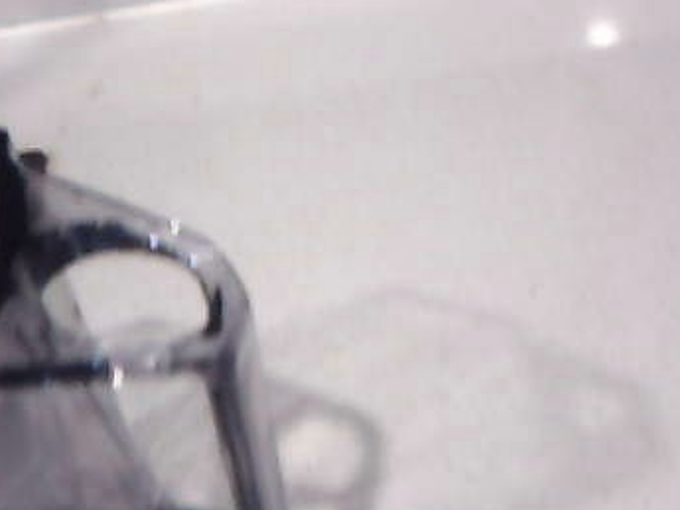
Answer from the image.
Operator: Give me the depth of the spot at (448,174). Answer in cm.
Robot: 28.4 centimetres
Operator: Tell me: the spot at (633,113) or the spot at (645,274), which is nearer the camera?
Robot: the spot at (645,274)
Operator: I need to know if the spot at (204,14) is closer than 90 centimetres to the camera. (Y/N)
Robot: Y
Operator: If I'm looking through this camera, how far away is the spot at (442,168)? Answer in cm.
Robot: 28.8 centimetres
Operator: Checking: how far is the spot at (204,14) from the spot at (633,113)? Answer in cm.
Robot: 19.7 centimetres
